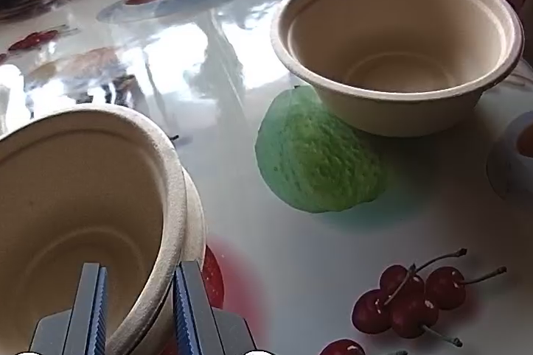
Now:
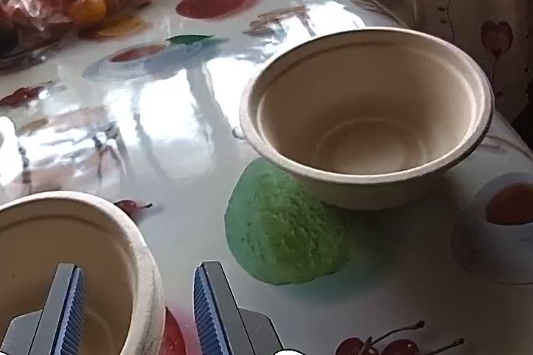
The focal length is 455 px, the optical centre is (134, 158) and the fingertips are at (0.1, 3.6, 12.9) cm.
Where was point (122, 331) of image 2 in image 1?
[154, 257]
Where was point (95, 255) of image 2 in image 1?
[123, 177]
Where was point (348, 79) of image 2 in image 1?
[374, 13]
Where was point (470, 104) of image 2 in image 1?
[499, 36]
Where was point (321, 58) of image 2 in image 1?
out of view
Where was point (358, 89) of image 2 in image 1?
[385, 22]
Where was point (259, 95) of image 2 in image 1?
[288, 21]
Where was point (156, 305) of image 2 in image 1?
[192, 222]
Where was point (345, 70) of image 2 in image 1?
[372, 3]
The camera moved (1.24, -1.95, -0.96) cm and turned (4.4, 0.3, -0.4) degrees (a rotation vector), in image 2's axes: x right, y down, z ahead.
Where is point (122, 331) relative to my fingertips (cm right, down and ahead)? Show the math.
Same point in image 1: (154, 257)
Lens distortion: too large to triangulate
Depth ≈ 17.8 cm
Right of the camera ≈ -0.5 cm
Down from the camera ≈ 7.1 cm
Offset = (right, down, depth) - fingertips = (-0.5, 7.1, 17.8) - (0.1, 3.6, 12.9) = (-0.6, 3.5, 4.9) cm
Between the fingers? no
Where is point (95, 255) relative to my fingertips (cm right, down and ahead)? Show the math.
Same point in image 1: (123, 177)
Lens distortion: small
Corrected for the turn = (123, 177) rotated by (-4.4, -0.3, 0.4) degrees = (120, 212)
Parallax in y = 212 - 255 = -43 px
Pixels from centre = 212 - 158 = 54 px
Depth = (focal length × move down - pixels from centre × move ahead) / parallax = (455 × (-1.95) - 54 × (-0.96)) / (-43) = (-887.25 - (-51.84)) / (-43) = -835.41 / (-43) = 19.4 cm
Right of the camera = (x - centre x) × depth / focal length = (95 - 134) × 19.4 / 455 = -1.7 cm
Down from the camera = (y - centre y) × depth / focal length = (255 - 158) × 19.4 / 455 = 4.1 cm
Offset = (right, down, depth) - fingertips = (-1.7, 4.1, 19.4) - (0.1, 3.6, 12.9) = (-1.8, 0.5, 6.5) cm
Between the fingers? no
